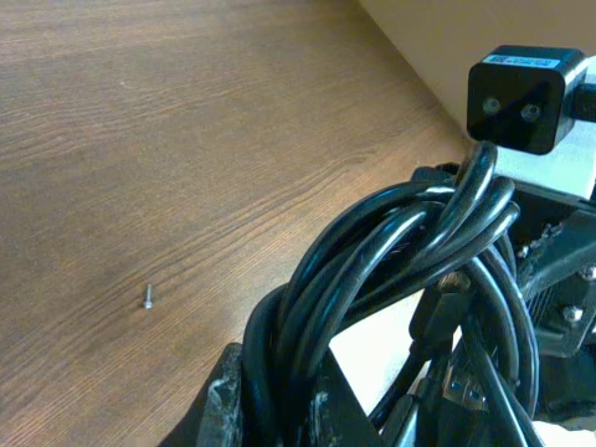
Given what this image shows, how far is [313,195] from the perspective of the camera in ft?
1.767

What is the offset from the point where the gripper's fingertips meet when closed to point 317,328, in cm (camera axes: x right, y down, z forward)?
(0.8, -1.3, -1.3)

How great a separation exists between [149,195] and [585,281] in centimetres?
35.4

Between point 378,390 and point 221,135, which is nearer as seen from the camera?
point 378,390

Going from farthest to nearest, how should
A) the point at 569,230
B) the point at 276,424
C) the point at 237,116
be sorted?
the point at 237,116
the point at 569,230
the point at 276,424

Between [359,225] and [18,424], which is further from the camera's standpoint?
[18,424]

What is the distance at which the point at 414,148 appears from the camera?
0.762 metres

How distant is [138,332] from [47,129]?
0.680 feet

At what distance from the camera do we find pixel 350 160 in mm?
626

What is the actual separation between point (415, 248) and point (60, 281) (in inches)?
12.33

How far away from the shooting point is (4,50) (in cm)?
37.6

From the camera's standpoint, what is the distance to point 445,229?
0.094 m

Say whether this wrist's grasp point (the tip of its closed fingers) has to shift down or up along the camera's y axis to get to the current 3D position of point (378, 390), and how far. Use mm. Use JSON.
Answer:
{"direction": "down", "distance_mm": 152}

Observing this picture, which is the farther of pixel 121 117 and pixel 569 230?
pixel 121 117

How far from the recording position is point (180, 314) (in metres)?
0.360

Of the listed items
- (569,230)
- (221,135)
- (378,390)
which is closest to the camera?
(569,230)

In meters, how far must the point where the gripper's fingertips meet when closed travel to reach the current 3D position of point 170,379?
0.273

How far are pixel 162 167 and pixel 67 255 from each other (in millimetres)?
136

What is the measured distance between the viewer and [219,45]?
0.569 meters

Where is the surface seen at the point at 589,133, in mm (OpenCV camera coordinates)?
(133, -41, 187)

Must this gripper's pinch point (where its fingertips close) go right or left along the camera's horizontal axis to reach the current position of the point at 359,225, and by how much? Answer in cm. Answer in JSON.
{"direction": "right", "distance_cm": 1.9}

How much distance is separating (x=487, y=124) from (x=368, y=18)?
843mm

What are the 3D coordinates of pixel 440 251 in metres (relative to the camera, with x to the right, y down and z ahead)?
(0.032, 0.006, 0.093)

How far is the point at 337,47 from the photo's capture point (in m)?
0.773

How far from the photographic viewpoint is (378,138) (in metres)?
0.703

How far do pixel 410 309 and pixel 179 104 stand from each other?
394mm

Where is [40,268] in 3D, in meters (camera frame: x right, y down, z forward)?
(-0.204, 0.036, 0.310)
